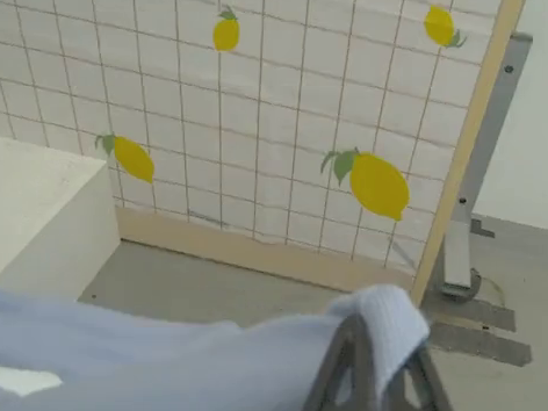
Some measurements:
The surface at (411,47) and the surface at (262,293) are 16.7 in apart.
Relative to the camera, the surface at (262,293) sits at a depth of 34.7 in.
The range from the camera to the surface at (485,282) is 36.5 in.
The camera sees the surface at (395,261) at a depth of 32.1 in.
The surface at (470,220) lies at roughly 38.7 in from the camera.
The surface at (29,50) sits 31.1 in from the camera.
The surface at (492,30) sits 24.0 in from the camera.
